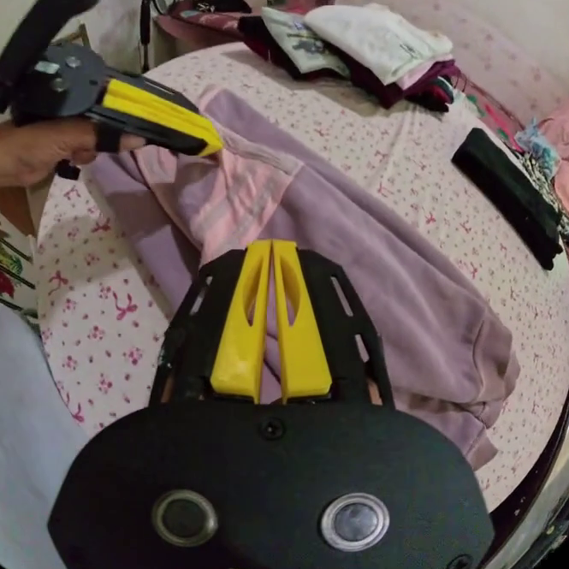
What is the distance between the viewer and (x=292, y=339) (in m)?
0.075

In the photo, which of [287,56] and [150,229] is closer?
[150,229]

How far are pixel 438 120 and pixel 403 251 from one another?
0.566 meters

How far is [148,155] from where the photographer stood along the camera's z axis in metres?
0.247

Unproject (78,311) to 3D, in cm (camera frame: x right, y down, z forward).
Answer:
(-22.5, 3.9, 20.5)

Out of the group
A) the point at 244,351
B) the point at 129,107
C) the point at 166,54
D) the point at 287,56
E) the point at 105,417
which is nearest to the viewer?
the point at 244,351

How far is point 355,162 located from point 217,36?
1273mm

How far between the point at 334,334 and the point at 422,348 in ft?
0.666

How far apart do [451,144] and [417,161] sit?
206 mm

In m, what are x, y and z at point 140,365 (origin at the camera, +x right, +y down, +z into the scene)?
(-0.138, 0.085, 0.205)

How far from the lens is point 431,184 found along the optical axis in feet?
1.217

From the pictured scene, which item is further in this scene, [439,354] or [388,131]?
[388,131]

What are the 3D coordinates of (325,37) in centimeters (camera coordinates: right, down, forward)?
(10.5, -53.6, 34.2)

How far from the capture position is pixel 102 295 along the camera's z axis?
217mm

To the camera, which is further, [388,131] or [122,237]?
[388,131]

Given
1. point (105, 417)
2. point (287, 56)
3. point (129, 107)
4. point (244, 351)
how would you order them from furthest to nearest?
point (287, 56) > point (105, 417) > point (129, 107) > point (244, 351)

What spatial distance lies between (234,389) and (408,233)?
29.1 cm

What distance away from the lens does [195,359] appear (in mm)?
68

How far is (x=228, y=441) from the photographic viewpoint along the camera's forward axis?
0.048m

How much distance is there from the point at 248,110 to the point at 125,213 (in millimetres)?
253

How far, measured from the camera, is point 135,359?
0.205 meters

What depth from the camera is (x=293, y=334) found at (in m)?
0.077

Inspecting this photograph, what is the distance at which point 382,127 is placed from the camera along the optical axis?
1.342 feet
